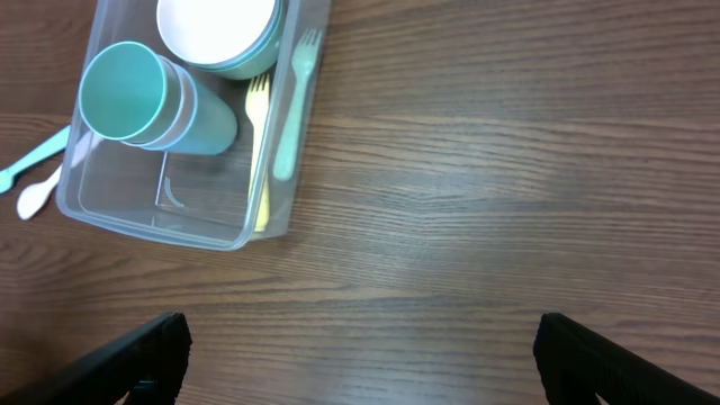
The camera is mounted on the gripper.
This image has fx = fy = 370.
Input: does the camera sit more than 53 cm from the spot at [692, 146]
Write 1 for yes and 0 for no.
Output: 0
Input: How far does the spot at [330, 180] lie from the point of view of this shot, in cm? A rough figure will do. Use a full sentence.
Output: From the viewpoint of this photo, the spot at [330, 180] is 36 cm away.
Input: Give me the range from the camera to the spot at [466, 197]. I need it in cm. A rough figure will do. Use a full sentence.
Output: Seen from the camera, the spot at [466, 197] lies at a depth of 33 cm.
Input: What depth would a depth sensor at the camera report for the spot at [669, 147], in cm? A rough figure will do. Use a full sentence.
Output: The distance from the camera to the spot at [669, 147] is 30 cm.
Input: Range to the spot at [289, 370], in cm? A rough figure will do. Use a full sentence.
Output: The camera sees the spot at [289, 370] at a depth of 35 cm.
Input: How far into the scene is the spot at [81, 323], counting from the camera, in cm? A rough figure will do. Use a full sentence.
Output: The spot at [81, 323] has a depth from the camera of 41 cm.
